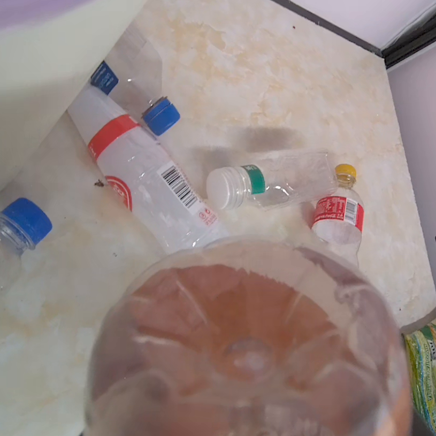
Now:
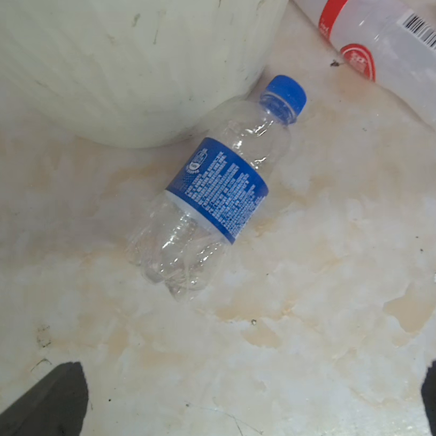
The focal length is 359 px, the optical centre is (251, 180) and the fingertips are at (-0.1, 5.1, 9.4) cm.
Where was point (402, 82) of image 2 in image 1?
[153, 221]
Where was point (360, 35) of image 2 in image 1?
[126, 169]
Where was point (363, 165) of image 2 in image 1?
[105, 291]
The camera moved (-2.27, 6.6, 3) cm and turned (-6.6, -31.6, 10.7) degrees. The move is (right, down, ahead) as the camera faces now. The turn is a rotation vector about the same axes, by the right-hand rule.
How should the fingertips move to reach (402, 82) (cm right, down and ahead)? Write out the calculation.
Match in image 1: (153, 221)
Lens distortion: small, but non-square pixels can throw off triangulation
Depth ≈ 26.6 cm
Right of the camera ≈ 11.1 cm
Down from the camera ≈ -6.8 cm
From the fingertips = (right, down, depth) - fingertips = (11.1, -6.8, 26.6) - (-0.1, 5.1, 9.4) = (11.2, -11.9, 17.2) cm
Would closing now pinch that exact spot? no
